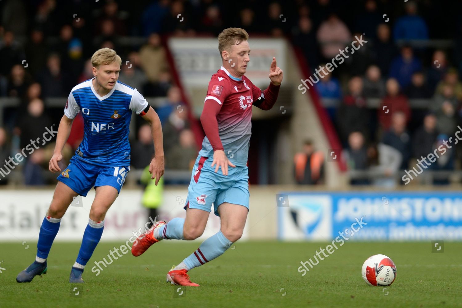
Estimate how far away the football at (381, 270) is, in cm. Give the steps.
Opposite edges: (361, 270), (396, 270)
True span ≈ 32.5 cm
Apparent span = 396 - 361 = 35 px
Focal length ≈ 1410 px
Distance = focal length · true span / apparent span = 1410 · 32.5 / 35 = 1309.3 cm
